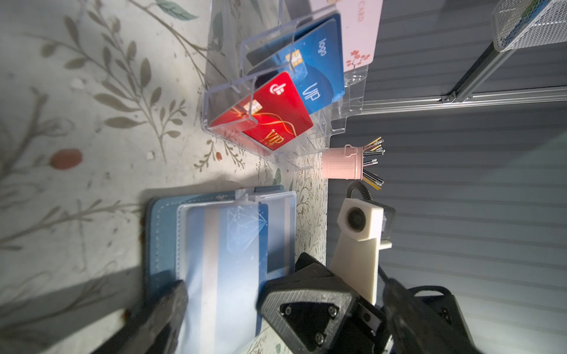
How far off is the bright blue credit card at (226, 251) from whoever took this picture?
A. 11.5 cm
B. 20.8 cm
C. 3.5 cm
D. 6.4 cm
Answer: A. 11.5 cm
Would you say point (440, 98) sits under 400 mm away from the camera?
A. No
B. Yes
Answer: A. No
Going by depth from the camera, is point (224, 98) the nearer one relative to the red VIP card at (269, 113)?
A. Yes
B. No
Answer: A. Yes
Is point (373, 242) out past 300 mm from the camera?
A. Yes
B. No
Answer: B. No
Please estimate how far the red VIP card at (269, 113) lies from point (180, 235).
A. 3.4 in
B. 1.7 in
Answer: A. 3.4 in
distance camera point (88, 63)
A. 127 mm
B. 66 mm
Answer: B. 66 mm
